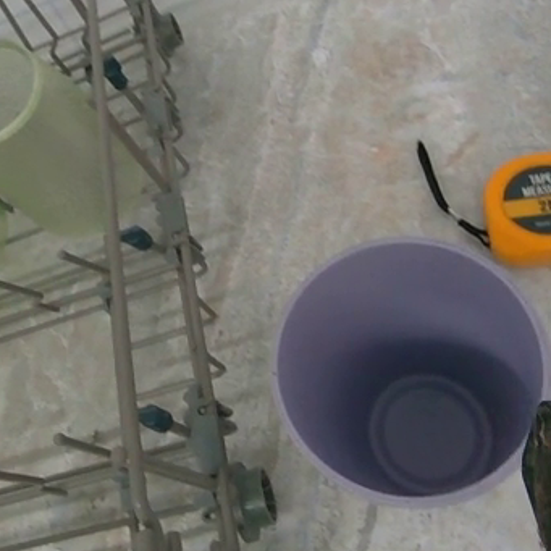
9 cm forward along the gripper axis — would that still leave it short of the opaque lavender tumbler?
Answer:
Yep
The gripper needs to line up with the opaque lavender tumbler; what side-to-side move does that take? Answer in cm.
Answer:
Something like 9.6 cm right.
